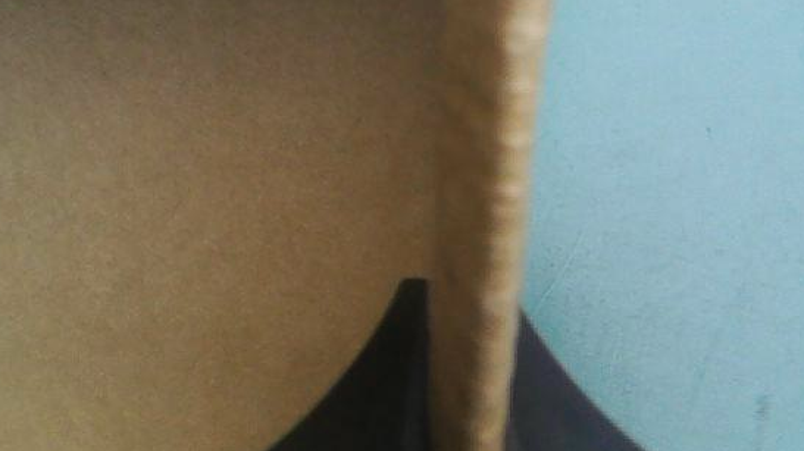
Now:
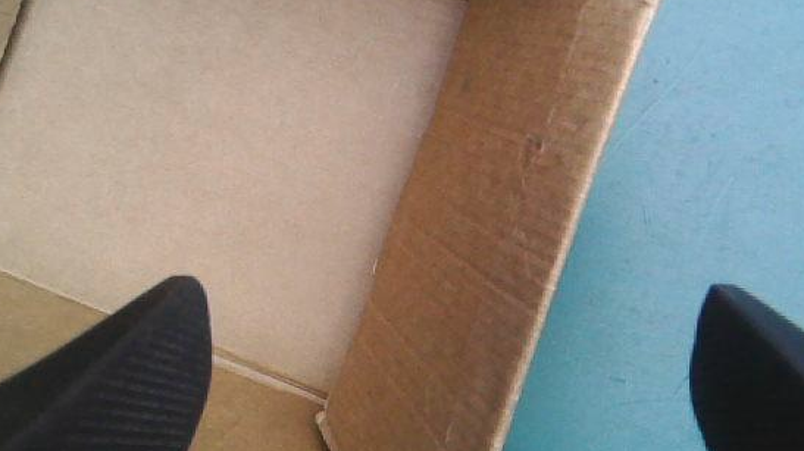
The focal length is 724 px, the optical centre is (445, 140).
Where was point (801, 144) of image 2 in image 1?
[668, 300]
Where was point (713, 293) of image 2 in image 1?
on the gripper
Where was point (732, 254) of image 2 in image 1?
[634, 396]
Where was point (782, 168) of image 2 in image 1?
[658, 320]
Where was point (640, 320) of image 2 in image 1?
out of view
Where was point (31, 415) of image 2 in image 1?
on the gripper
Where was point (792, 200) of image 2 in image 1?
[671, 345]
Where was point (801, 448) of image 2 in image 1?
on the gripper
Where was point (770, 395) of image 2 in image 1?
on the gripper
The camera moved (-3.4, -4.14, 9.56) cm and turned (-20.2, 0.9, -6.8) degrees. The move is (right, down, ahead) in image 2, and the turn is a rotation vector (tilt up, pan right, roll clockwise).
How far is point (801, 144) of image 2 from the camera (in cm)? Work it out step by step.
Same point in image 1: (668, 300)
Lens distortion: small
With the camera's turn undone = (668, 300) rotated by (20.2, -0.9, 6.8) degrees = (646, 66)
Shift in x = 646 - 801 = -155 px
Pixels from centre = 646 - 445 = 201 px
Depth = (focal length * move right - pixels from centre * move ahead) / shift = (724 * (-3.4) - 201 * 9.56) / (-155) = (-2461.6 - 1921.56) / (-155) = -4383.16 / (-155) = 28.3 cm
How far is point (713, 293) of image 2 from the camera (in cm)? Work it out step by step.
Same point in image 1: it moves with the camera, so can't triangulate
Depth ≈ 11.6 cm
